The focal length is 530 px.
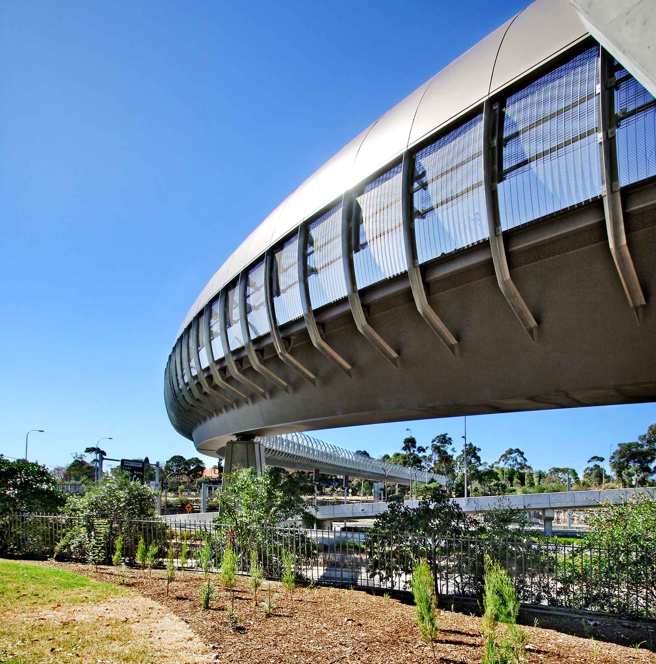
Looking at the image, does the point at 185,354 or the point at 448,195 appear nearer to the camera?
the point at 448,195

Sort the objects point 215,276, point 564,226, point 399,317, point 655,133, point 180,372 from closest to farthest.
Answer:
1. point 655,133
2. point 564,226
3. point 399,317
4. point 215,276
5. point 180,372

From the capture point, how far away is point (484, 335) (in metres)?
11.0

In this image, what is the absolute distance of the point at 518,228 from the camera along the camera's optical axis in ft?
30.2

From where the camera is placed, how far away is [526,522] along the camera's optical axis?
12500 millimetres

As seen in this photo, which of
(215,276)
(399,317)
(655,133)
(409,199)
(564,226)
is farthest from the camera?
(215,276)

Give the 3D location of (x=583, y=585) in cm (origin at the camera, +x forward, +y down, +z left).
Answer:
(1070, 515, -520)

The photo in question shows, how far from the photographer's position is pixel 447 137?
33.9 ft

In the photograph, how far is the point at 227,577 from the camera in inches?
413

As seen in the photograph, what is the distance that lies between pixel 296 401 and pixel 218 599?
8263mm

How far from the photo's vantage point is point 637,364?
9188mm

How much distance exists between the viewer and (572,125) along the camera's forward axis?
27.0 feet

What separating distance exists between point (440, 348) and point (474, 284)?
1941 millimetres

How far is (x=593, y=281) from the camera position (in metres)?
9.14

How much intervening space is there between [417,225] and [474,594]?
7790mm

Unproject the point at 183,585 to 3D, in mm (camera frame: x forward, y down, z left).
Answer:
(11422, 5491, 3128)

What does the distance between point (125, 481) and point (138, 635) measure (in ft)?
34.6

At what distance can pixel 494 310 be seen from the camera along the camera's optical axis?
35.0ft

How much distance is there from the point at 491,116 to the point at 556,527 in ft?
208

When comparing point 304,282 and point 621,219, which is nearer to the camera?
point 621,219

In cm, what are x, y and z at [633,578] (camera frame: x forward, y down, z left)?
(999, 468, -580)

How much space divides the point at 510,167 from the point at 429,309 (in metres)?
3.15
